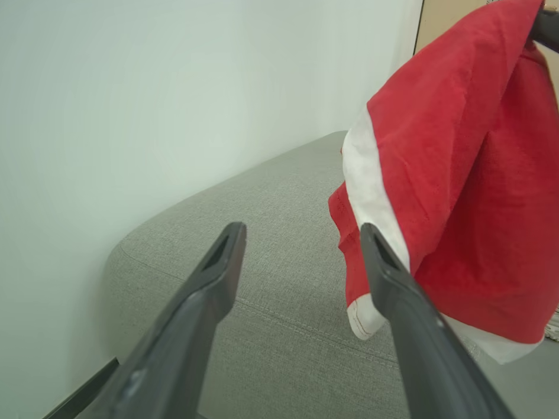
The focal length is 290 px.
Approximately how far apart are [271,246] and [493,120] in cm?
30.8

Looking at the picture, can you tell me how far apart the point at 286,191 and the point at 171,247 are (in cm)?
23.1

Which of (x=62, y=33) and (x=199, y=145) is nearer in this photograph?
(x=62, y=33)

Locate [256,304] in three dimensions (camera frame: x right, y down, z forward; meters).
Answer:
(-0.025, 0.113, 0.338)

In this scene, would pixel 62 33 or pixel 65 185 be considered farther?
pixel 65 185

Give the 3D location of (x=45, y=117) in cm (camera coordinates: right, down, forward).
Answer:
(-30.3, -11.9, 38.8)

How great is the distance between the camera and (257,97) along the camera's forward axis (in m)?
0.757

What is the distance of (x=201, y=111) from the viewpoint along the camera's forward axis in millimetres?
613

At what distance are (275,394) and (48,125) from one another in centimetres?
45.0

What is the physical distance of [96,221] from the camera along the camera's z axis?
0.487 meters

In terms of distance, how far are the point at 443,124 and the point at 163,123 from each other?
51.9 cm

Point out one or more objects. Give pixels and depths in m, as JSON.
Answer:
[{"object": "hanging jersey", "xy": [476, 190], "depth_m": 0.154}, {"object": "seat", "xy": [275, 185], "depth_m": 0.571}]

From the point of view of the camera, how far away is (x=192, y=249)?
41.4 centimetres

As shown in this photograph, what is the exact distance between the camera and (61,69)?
0.387m

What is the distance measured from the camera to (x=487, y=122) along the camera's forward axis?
13.8 centimetres

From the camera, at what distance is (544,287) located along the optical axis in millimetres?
147

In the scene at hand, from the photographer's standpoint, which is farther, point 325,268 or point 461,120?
point 325,268

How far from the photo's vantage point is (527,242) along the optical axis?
0.146 metres
